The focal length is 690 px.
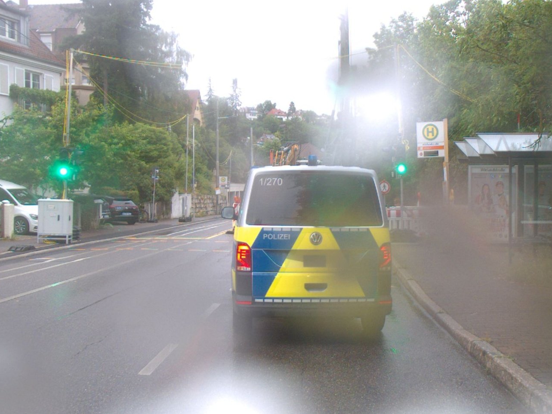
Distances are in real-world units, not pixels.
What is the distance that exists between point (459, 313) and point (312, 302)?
8.77 feet

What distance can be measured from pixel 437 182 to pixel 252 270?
27.4 m

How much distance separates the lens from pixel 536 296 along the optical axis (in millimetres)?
10351

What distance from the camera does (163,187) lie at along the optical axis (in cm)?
4340

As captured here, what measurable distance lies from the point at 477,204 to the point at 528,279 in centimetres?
652

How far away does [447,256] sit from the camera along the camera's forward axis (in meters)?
16.8

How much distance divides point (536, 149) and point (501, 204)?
15.5 ft

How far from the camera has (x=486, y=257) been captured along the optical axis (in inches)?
641

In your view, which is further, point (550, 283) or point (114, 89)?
point (114, 89)

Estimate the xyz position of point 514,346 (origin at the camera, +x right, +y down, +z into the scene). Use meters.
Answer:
(2.34, 1.30, 6.75)

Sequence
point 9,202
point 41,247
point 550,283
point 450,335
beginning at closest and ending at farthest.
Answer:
point 450,335
point 550,283
point 41,247
point 9,202

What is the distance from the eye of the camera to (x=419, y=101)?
113ft

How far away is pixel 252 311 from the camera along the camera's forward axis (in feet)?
24.6

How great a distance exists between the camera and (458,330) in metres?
8.12

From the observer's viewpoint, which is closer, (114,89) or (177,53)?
(114,89)

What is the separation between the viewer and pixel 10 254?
1803 centimetres

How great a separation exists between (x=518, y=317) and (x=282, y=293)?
10.4 ft

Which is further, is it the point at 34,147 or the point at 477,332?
the point at 34,147

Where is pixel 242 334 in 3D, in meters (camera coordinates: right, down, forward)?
(-0.37, 1.33, 7.60)

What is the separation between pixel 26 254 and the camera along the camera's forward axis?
60.7 feet

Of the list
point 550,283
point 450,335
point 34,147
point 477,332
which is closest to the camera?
point 477,332

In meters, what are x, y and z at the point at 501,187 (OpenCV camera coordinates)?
(5.98, -0.49, 18.24)

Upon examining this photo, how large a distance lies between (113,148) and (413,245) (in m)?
13.5
